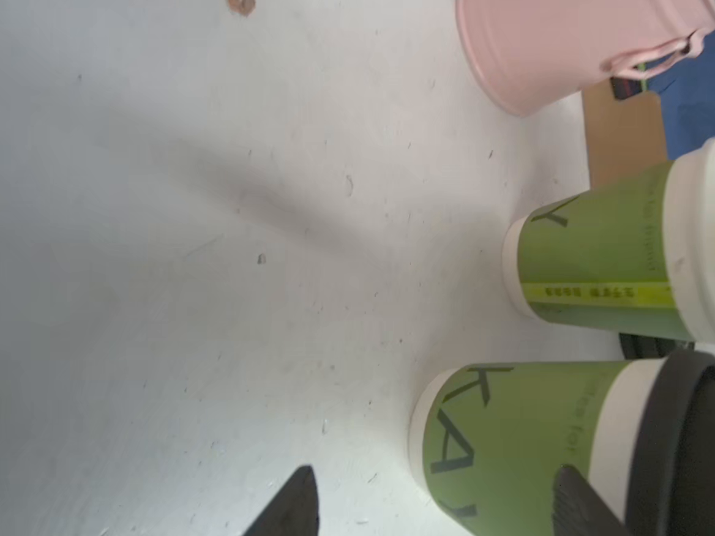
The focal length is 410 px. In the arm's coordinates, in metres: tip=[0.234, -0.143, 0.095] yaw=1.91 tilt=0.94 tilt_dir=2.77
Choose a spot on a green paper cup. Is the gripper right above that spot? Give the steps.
Green paper cup: at (507, 462)
Where the gripper would land: (277, 420)
Gap right in the picture ≈ 0.061 m
Gap up in the picture ≈ -0.012 m
Picture right, in the arm's axes = (cos(yaw), sin(yaw)) = (cos(1.91), sin(1.91)) = (-0.333, 0.943)
Picture up, in the arm's axes = (-sin(yaw), cos(yaw)) = (-0.943, -0.333)
Move = gap right · picture right + gap up · picture up = 0.061 · (-0.333, 0.943) + (-0.012) · (-0.943, -0.333) = (-0.009, 0.062) m
Goal = tip + move = (0.234, -0.143) + (-0.009, 0.062) = (0.225, -0.081) m
Distance to move = √((-0.009)² + 0.062²) = 0.063 m
Lined up (within 0.02 m)? 0.063 ≥ 0.02, so no
